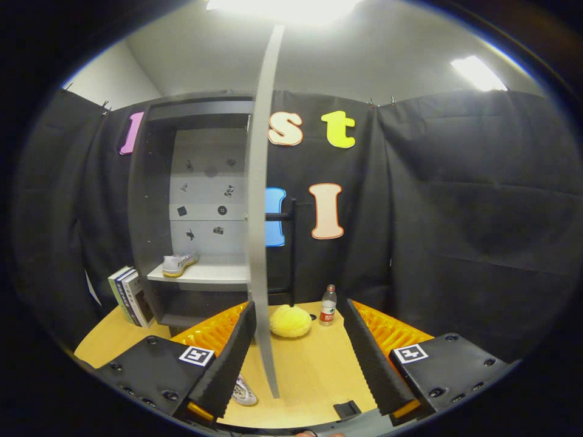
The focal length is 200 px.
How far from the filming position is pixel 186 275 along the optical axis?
504 mm

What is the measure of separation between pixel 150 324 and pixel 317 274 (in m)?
0.861

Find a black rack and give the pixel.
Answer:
(291, 255)

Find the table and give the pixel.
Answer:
[315,376]

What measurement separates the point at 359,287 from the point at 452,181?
2.582 feet

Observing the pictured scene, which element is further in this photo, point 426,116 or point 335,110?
point 335,110

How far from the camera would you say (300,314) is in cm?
67.4

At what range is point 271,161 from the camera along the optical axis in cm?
89.7

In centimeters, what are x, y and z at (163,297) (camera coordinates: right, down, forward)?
(-45.7, 31.1, 54.3)

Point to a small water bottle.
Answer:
(328, 305)

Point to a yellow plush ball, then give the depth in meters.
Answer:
[291, 321], 0.637 meters

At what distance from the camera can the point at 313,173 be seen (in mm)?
950

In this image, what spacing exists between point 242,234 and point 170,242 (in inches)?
12.19

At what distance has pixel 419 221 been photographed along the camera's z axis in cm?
79.6

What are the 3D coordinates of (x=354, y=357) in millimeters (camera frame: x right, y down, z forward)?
(200, 520, 469)

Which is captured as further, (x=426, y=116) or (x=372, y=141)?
(x=372, y=141)

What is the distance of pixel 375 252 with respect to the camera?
0.973 m

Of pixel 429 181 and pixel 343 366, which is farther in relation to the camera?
pixel 429 181

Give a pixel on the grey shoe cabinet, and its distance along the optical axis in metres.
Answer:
(152, 201), 0.537 metres

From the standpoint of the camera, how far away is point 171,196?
0.703 m

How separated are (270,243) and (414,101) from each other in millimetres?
1159

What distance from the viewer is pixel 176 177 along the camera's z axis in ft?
2.304
